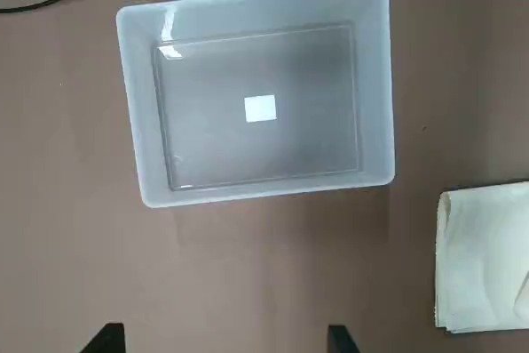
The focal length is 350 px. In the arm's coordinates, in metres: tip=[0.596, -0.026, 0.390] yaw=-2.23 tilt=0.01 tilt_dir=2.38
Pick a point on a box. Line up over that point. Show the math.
Box: at (263, 188)
Going straight down, the gripper lands at: (245, 216)
Offset right in the picture ≈ 0.026 m
Offset up in the picture ≈ 0.047 m
Picture right, in the arm's axes = (cos(yaw), sin(yaw)) = (cos(-2.23), sin(-2.23)) = (-0.612, -0.790)
Picture up, in the arm's axes = (-sin(yaw), cos(yaw)) = (0.790, -0.612)
Move = offset right · picture right + offset up · picture up = 0.026 · (-0.612, -0.790) + 0.047 · (0.790, -0.612) = (0.021, -0.049) m
Target = tip + move = (0.596, -0.026) + (0.021, -0.049) = (0.617, -0.075) m
Length of the move = √(0.021² + (-0.049)²) = 0.053 m
Already lined up (within 0.02 m)? 0.053 ≥ 0.02, so no
